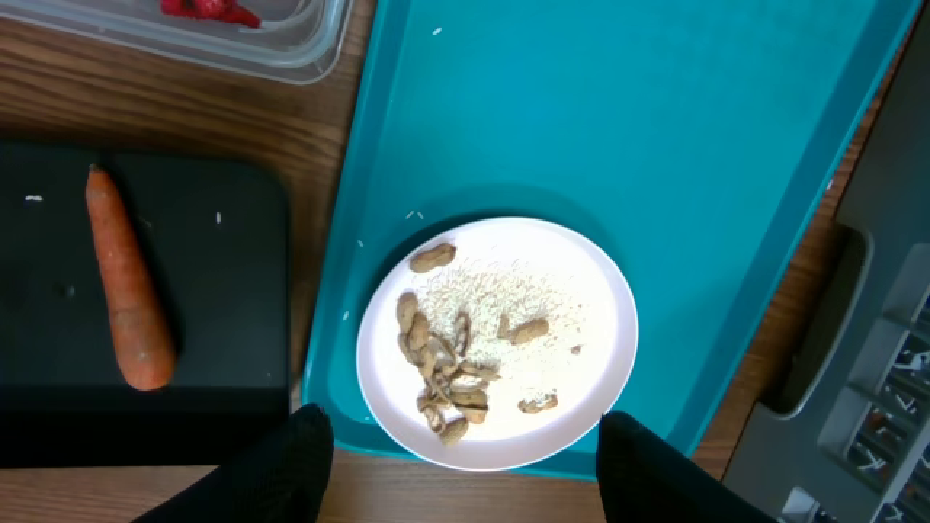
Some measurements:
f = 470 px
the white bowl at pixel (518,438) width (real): 19 centimeters
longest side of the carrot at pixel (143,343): 13 centimeters
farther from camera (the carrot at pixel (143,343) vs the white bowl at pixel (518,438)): the white bowl
